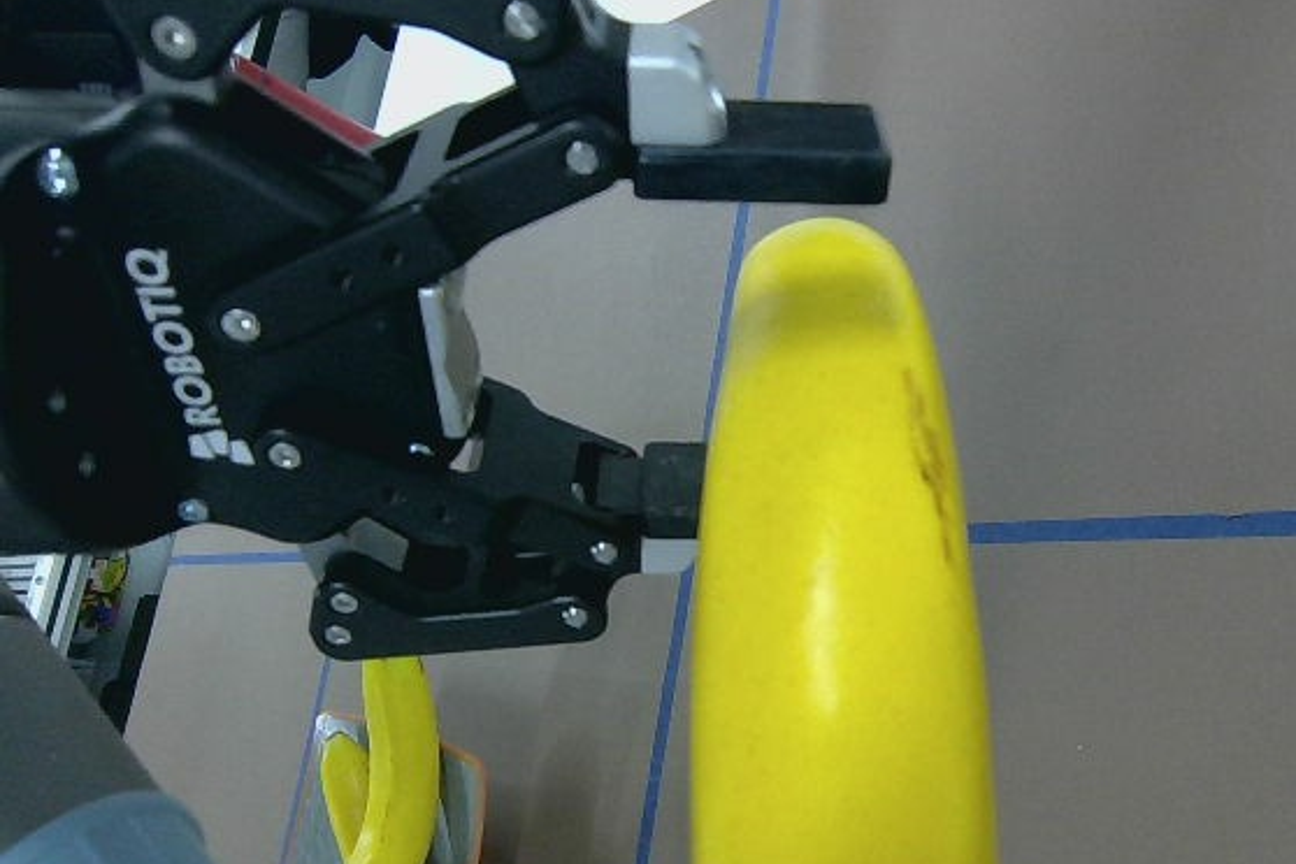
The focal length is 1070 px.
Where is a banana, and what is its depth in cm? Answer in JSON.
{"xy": [844, 816], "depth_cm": 12.9}
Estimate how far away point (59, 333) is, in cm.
18.0
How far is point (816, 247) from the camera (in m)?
0.180
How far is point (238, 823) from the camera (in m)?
0.914
